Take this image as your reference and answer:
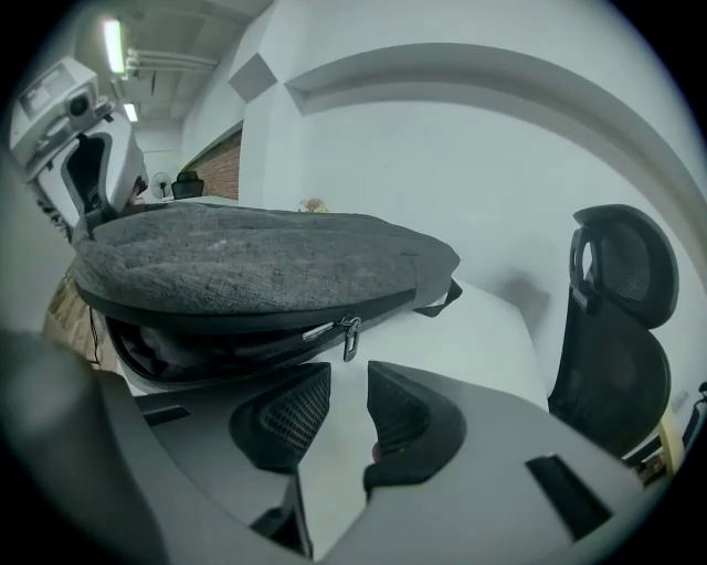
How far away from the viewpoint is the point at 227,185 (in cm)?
149.7

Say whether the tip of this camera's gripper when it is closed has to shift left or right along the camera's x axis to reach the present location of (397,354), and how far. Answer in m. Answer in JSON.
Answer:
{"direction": "right", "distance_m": 0.060}

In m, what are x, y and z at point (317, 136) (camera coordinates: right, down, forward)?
(-0.177, -0.745, 0.705)

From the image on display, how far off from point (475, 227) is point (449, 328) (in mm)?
448

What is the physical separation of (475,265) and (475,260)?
1.6 cm

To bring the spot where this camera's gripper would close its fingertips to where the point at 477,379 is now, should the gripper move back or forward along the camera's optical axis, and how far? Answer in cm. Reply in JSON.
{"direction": "forward", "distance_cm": 5.1}

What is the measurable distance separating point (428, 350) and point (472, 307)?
19.3 cm

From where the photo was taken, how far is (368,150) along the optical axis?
1.976 ft

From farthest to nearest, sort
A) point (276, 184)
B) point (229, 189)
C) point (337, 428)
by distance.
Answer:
point (229, 189)
point (276, 184)
point (337, 428)

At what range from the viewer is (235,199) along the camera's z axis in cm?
143.6

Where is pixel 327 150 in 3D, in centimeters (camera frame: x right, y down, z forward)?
(-12.0, -63.8, 70.4)

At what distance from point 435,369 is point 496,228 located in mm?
549

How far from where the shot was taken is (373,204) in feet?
2.21

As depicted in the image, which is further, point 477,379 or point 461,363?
point 461,363

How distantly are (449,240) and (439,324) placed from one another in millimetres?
434

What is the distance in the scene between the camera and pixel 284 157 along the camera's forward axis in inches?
30.04

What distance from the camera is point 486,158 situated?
0.39 meters

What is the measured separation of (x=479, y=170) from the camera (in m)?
0.41

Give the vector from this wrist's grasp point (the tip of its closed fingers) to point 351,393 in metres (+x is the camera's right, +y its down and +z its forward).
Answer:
(0.007, 0.052, 0.030)

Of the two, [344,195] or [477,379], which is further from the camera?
[344,195]

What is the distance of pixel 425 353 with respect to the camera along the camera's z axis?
0.19 metres

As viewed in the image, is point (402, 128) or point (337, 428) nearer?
point (337, 428)

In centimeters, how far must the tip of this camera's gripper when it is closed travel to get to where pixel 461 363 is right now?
17.3

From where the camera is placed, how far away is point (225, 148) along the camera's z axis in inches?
52.27

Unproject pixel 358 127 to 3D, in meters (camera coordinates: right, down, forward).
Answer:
(0.029, -0.667, 0.584)

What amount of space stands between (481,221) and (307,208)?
590 mm

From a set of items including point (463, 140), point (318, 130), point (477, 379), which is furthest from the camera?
point (318, 130)
